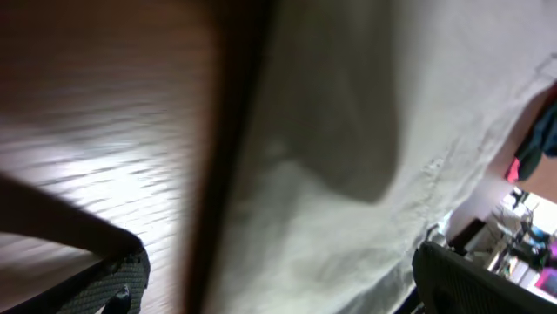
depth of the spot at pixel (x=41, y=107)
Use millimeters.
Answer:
62mm
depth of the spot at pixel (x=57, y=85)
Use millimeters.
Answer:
62mm
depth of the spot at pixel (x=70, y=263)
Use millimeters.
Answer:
83mm
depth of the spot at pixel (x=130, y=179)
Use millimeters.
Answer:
82mm
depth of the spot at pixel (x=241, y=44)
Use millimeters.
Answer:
84mm
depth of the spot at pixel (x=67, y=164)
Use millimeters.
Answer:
70mm
